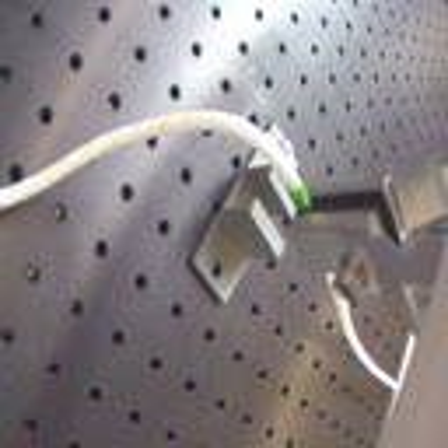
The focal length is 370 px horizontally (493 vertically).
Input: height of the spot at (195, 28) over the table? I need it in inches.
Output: approximately 0.0 inches
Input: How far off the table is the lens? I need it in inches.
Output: approximately 6.9 inches
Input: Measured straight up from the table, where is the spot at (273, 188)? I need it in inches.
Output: approximately 1.1 inches
